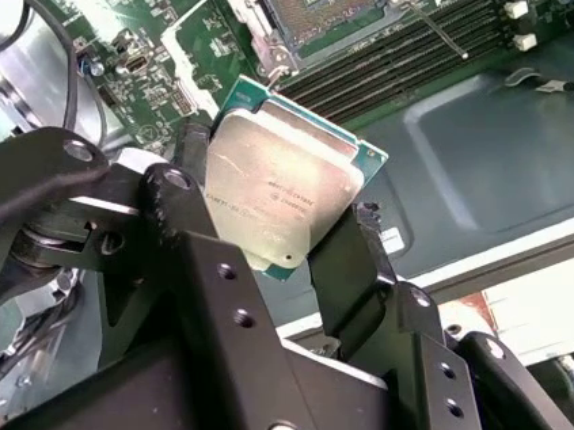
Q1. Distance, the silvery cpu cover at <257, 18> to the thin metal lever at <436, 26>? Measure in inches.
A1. roughly 4.0 in

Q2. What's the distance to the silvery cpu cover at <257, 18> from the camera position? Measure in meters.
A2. roughly 0.295 m

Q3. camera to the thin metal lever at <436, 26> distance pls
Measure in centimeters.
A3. roughly 31.0 cm

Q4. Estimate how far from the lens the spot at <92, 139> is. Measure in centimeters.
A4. roughly 35.3 cm

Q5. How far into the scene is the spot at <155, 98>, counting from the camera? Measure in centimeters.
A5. roughly 32.4 cm

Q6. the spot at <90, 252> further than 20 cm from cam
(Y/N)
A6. N

